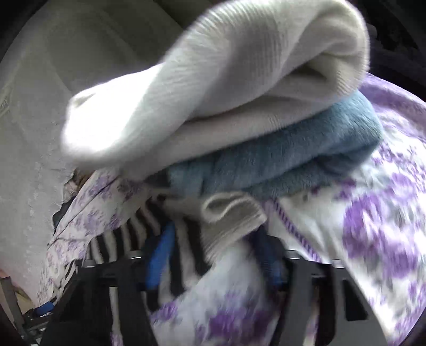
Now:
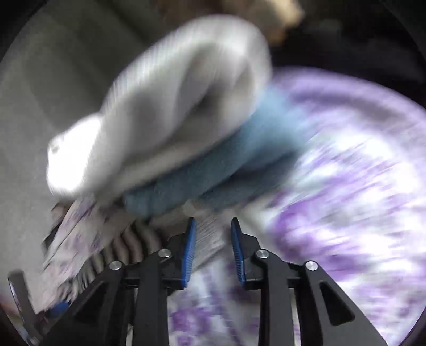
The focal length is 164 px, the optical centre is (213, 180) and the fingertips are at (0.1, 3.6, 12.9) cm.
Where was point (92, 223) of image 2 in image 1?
[110, 200]
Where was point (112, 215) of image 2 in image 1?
[136, 193]
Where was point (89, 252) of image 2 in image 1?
[104, 230]
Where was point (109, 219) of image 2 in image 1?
[129, 198]
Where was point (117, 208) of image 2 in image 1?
[144, 186]
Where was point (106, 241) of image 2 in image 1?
[124, 221]
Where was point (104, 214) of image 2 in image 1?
[124, 192]
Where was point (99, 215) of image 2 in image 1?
[118, 193]
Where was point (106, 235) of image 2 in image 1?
[126, 214]
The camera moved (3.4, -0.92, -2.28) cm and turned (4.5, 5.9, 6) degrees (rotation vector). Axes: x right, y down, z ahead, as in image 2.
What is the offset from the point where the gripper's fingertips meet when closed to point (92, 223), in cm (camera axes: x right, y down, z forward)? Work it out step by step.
Same point in image 1: (110, 200)
Lens distortion: too large to triangulate
Estimated depth ≈ 24.6 cm
Right of the camera ≈ -23.7 cm
Down from the camera ≈ 8.4 cm
Offset = (right, down, depth) - fingertips = (-23.7, 8.4, 24.6) - (0.1, 3.6, 12.9) = (-23.8, 4.8, 11.7) cm
Would closing now pinch that exact spot? no
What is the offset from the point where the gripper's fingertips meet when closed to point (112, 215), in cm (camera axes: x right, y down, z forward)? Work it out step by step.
Same point in image 1: (136, 193)
Lens distortion: too large to triangulate
Estimated depth ≈ 22.2 cm
Right of the camera ≈ -16.3 cm
Down from the camera ≈ 5.7 cm
Offset = (right, down, depth) - fingertips = (-16.3, 5.7, 22.2) - (0.1, 3.6, 12.9) = (-16.4, 2.1, 9.3) cm
Would closing now pinch that exact spot? no
